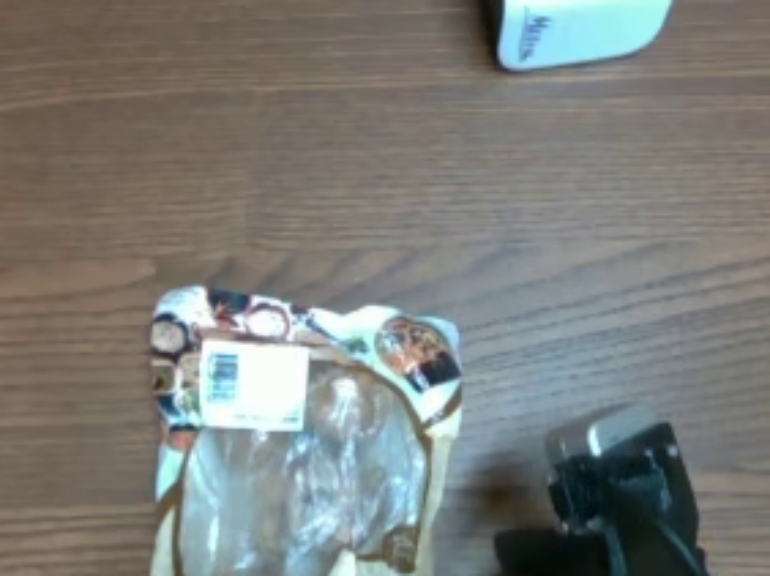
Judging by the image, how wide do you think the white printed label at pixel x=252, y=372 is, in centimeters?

4.8 centimeters.

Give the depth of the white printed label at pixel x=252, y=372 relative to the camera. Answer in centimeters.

41.0 centimeters.

